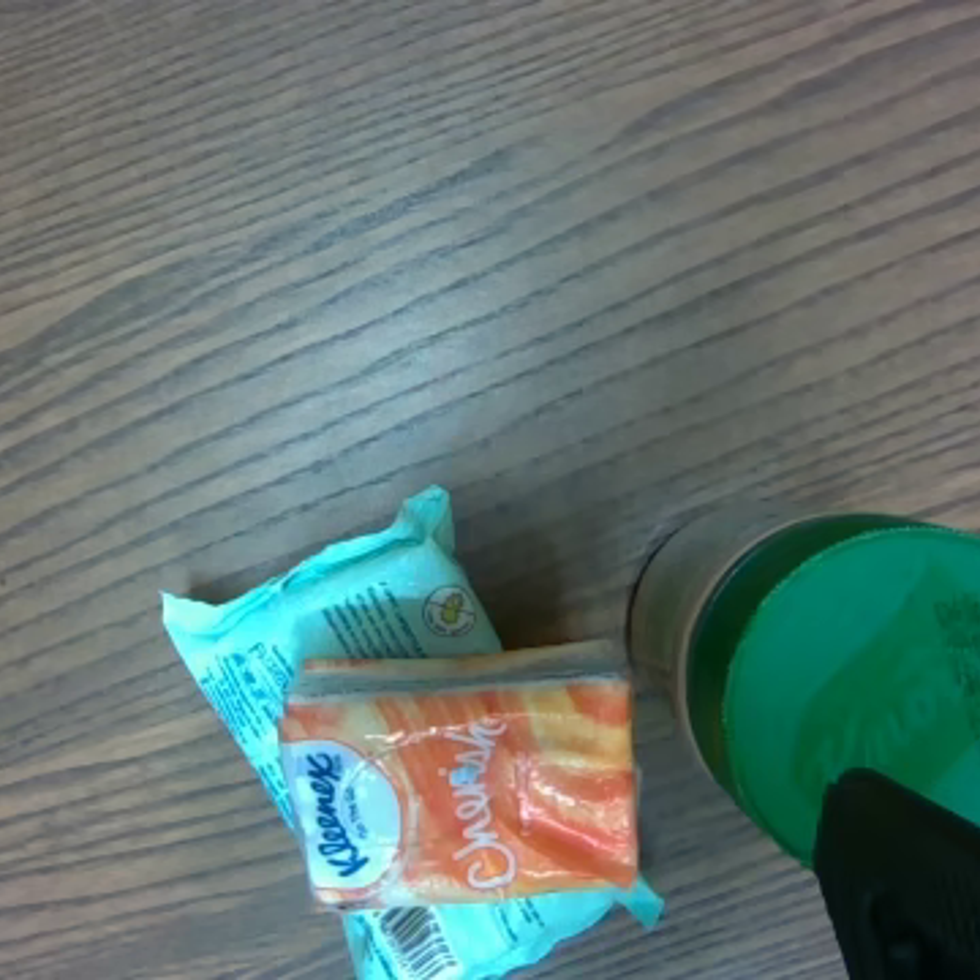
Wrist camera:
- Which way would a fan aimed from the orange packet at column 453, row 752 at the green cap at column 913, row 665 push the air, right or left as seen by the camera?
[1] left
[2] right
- 2
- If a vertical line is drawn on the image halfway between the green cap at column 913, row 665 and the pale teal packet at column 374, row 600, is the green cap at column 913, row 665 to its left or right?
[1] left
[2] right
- 2
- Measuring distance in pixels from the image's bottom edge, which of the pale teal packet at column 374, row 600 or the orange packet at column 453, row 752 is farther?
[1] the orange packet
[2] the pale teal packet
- 2
